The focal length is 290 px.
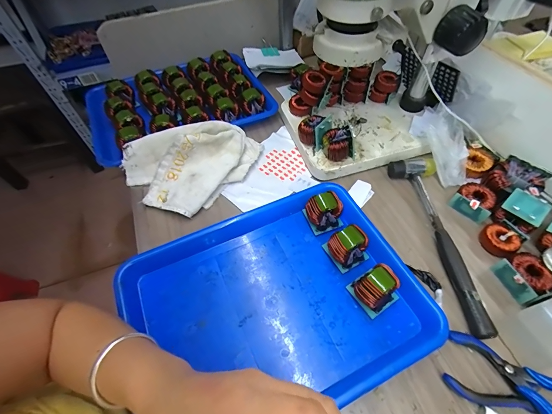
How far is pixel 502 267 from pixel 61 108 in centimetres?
159.0

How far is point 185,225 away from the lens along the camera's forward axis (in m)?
0.43

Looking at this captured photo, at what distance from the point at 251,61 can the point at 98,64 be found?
0.90 metres

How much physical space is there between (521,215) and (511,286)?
0.303 feet

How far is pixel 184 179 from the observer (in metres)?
0.44

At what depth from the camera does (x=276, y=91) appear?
648 millimetres

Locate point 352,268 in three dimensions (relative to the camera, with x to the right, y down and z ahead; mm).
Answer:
(100, 80, 372)

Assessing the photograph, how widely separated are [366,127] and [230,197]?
0.27 m

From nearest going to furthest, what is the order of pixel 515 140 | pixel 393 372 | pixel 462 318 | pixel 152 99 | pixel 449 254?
pixel 393 372 < pixel 462 318 < pixel 449 254 < pixel 515 140 < pixel 152 99

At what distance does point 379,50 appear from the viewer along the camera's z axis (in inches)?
14.51

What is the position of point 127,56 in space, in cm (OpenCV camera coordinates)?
(-32.1, -32.6, 62.0)

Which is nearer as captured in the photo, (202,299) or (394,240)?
(202,299)

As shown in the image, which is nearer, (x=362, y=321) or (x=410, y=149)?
(x=362, y=321)

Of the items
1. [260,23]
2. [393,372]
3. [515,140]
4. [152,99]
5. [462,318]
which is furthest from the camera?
[260,23]

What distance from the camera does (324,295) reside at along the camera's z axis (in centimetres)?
35.7

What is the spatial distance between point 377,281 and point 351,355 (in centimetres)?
8.7

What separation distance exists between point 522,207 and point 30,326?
565 mm

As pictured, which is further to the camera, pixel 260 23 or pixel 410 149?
pixel 260 23

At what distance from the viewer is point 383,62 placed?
660 millimetres

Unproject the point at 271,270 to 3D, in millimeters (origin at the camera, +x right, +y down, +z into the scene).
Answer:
(-6, 84, 382)

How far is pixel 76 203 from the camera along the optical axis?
1482 mm

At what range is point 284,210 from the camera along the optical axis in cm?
42.4

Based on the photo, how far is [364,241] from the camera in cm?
35.3
